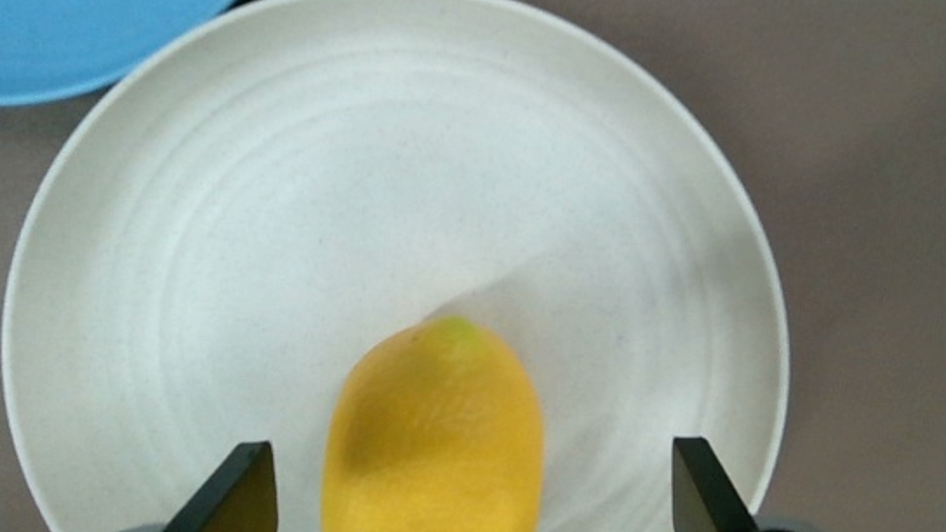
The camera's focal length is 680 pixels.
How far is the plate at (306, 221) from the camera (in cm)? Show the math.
Physical span ≈ 20.7 cm
Opposite edges: (6, 300), (781, 300)
Apparent span = 781 - 6 = 775 px
Depth = focal length * physical span / apparent span = 680 * 20.7 / 775 = 18.2 cm
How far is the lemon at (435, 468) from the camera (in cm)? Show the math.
Physical span ≈ 5.6 cm
Opposite edges: (324, 468), (543, 468)
Apparent span = 543 - 324 = 219 px
Depth = focal length * physical span / apparent span = 680 * 5.6 / 219 = 17.4 cm
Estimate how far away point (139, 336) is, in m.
0.20
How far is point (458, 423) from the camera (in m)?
0.16
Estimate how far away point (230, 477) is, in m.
0.13
